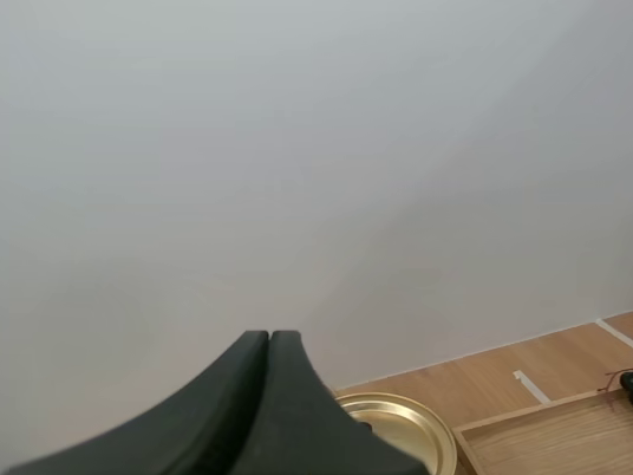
[request] Tell me the distance from the camera to the surface at <321, 373>.
[reply] 63.4 cm
[request] Tell me the distance from the camera to the surface at <80, 24>.
[reply] 45.8 cm
[request] Tell me the distance from the camera to the surface at <595, 319>.
[reply] 67.5 cm
[request] Tell me the distance from the camera to the surface at <521, 450>.
[reply] 47.7 cm
